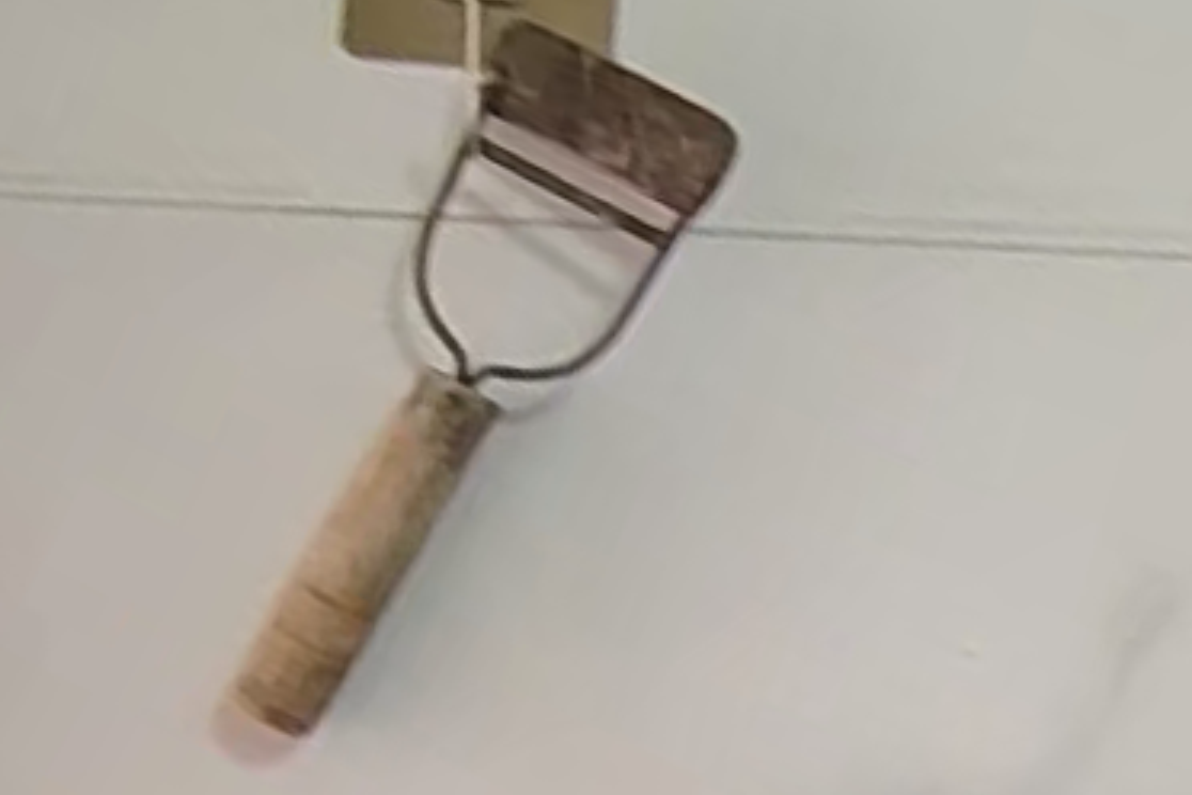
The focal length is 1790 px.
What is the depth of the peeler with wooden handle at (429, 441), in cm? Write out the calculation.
Endpoints: (585, 46), (305, 736)
Physical span ≈ 16.8 cm
Span in pixels = √((585 − 305)² + (736 − 46)²) = 745 px
Depth = focal length × physical span ÷ span in pixels = 1790 × 16.8 ÷ 745 = 40.4 cm
